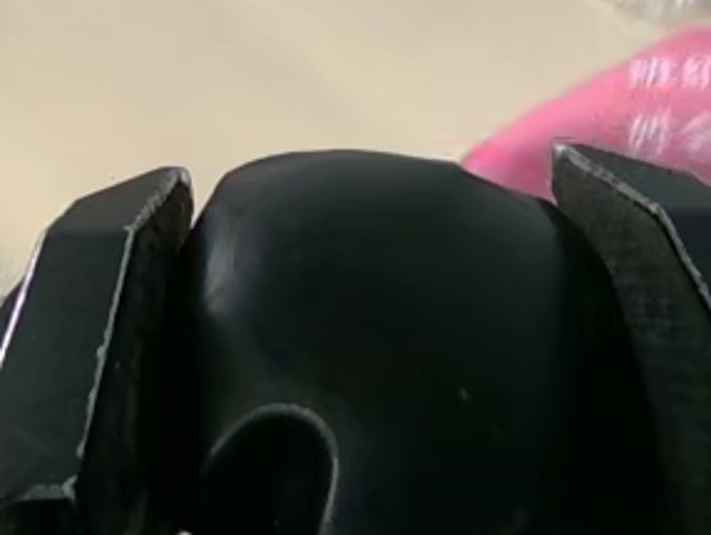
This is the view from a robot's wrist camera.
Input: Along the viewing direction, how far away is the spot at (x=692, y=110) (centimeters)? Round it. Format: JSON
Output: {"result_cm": 30}
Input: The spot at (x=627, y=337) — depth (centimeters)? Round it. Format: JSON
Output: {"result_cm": 8}
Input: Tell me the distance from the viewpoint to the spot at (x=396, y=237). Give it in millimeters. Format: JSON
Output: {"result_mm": 80}
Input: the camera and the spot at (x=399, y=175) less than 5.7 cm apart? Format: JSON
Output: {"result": false}
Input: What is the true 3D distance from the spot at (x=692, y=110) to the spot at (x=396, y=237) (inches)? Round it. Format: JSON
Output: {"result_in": 10}
